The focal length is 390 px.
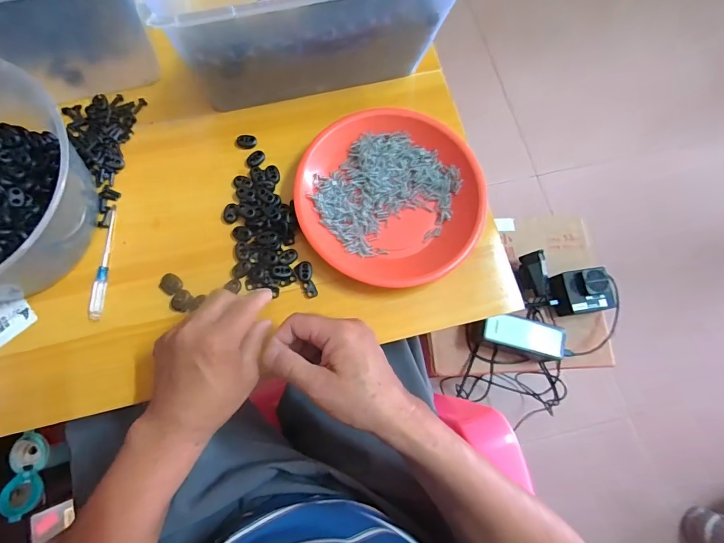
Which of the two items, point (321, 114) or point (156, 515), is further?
point (321, 114)

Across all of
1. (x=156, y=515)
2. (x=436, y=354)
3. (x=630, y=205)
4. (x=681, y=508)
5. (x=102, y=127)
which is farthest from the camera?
(x=630, y=205)

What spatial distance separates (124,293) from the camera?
0.377m

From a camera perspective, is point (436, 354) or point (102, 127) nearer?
point (102, 127)

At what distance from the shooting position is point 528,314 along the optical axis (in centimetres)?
71.1

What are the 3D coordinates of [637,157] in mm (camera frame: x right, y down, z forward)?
(977, -408, 1513)

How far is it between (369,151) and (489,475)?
1.083 feet

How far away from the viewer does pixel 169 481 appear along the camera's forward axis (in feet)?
0.956

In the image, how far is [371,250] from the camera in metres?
0.415

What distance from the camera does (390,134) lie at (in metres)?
0.437

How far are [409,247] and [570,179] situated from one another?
1639mm

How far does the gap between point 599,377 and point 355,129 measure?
840 mm

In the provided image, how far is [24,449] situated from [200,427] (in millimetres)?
517

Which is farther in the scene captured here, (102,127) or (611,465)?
(611,465)

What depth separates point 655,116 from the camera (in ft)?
4.605

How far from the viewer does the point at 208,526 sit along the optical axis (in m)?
0.384

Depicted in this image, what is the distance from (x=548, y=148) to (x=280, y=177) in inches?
67.17

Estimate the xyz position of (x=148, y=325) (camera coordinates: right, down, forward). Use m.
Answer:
(-0.216, 0.054, 0.373)

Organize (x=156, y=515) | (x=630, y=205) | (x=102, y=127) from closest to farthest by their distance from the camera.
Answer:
(x=156, y=515), (x=102, y=127), (x=630, y=205)

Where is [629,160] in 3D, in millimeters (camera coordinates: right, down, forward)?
(970, -408, 1544)

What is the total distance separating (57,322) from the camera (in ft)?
1.197

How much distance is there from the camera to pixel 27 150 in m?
0.372

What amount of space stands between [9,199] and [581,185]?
1909 millimetres
